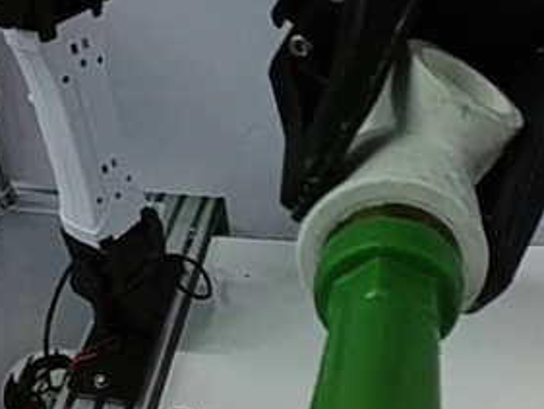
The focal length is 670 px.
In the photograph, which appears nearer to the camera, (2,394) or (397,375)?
(397,375)

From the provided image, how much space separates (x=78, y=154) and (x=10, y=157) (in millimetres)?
367

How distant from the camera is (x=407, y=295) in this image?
4.20 inches

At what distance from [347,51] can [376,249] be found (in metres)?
0.048

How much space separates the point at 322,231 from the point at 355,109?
1.01 inches

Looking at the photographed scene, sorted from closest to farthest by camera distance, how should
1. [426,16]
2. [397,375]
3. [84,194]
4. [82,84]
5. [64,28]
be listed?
[397,375] → [426,16] → [64,28] → [82,84] → [84,194]

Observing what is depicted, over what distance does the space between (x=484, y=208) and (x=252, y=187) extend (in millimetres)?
644

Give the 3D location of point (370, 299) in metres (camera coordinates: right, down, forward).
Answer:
(0.015, 0.015, 0.105)

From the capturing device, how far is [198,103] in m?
0.726

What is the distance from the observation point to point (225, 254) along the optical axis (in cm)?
77.1

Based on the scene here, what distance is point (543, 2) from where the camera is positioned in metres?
0.158

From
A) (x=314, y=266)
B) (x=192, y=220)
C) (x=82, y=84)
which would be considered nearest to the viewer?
(x=314, y=266)

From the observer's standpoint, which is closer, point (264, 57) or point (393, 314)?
point (393, 314)

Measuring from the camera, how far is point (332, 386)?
89 millimetres

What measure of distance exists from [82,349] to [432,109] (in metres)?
0.580

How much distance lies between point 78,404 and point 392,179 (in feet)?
1.835

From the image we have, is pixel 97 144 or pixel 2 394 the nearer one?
pixel 97 144

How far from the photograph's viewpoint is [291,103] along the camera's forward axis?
174 mm

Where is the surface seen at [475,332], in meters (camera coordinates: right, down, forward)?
(0.201, 0.133, 0.645)

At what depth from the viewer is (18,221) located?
0.829m

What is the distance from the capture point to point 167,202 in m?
0.817

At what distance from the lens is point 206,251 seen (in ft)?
2.534

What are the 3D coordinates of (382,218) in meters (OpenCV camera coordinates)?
(0.020, 0.003, 0.118)
